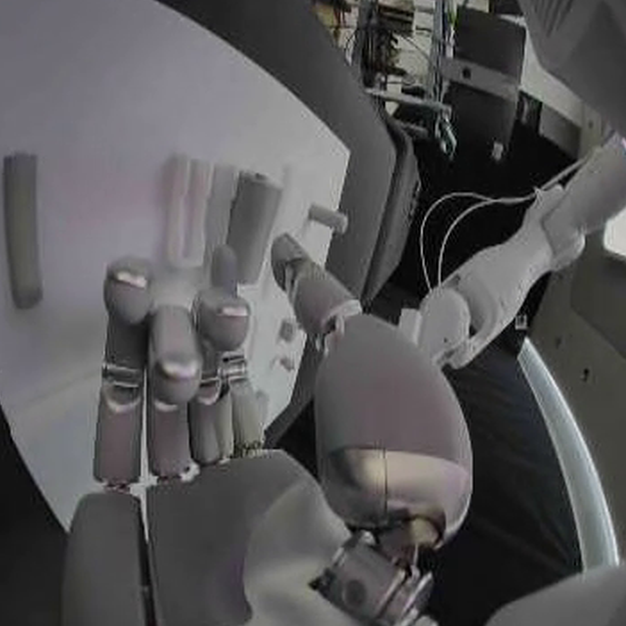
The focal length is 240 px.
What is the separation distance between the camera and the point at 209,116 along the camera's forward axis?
114mm

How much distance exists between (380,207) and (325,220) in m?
0.42

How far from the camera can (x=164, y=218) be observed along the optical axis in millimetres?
114

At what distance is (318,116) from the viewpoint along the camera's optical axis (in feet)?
0.73

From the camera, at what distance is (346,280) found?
0.53 metres

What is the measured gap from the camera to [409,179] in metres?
1.10

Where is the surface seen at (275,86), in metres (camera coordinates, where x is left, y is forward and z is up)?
(0.022, 0.150, 0.138)

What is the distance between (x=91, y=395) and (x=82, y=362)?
0.066 feet

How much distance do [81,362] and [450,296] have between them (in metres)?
0.44

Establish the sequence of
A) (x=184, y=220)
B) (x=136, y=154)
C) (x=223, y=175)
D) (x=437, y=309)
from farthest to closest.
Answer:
(x=437, y=309) → (x=223, y=175) → (x=184, y=220) → (x=136, y=154)

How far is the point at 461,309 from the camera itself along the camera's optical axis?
0.34 m

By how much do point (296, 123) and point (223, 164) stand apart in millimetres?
88

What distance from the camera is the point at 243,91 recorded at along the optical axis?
0.13 metres

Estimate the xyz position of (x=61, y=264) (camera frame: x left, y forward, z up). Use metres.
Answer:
(0.113, 0.068, 0.019)

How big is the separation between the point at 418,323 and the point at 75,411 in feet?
1.31

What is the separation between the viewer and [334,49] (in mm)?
203

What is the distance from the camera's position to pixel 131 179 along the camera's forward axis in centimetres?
8.8

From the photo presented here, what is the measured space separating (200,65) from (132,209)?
0.08 metres

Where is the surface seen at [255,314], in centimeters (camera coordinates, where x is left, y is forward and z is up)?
(5.6, 23.3, -0.1)

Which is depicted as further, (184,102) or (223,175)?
(223,175)

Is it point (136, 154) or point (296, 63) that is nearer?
point (136, 154)

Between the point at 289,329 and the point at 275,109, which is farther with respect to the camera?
the point at 289,329

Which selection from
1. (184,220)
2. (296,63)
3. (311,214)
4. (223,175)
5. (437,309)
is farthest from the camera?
(437,309)
